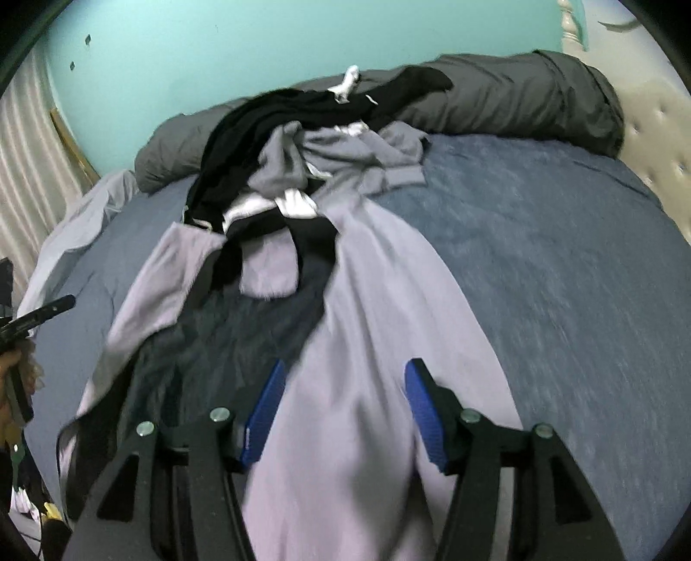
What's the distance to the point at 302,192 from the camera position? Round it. 46cm, roughly.
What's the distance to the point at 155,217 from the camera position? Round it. 67cm, roughly.
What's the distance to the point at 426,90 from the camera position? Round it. 49cm, roughly.
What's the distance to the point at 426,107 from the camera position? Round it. 51cm, roughly.
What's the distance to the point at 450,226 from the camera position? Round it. 37cm, roughly.
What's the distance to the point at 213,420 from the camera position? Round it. 7cm, roughly.
